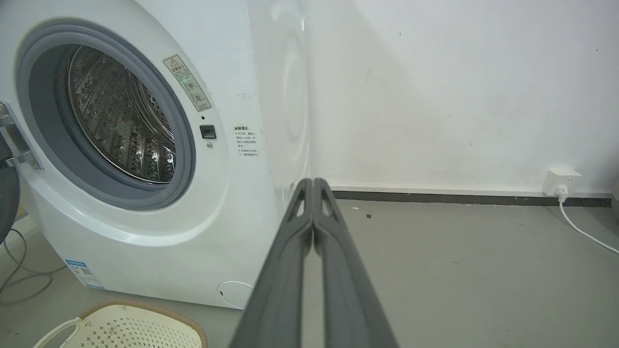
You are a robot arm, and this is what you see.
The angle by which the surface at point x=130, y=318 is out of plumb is 8 degrees.
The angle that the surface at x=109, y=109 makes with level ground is 85 degrees.
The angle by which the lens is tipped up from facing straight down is 60 degrees.
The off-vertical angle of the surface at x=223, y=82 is 1 degree.
